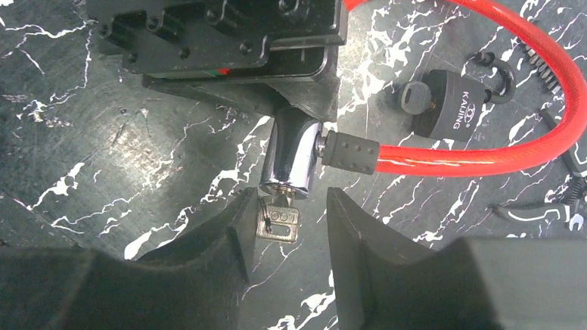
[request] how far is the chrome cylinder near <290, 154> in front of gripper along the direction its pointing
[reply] Roughly 14 mm
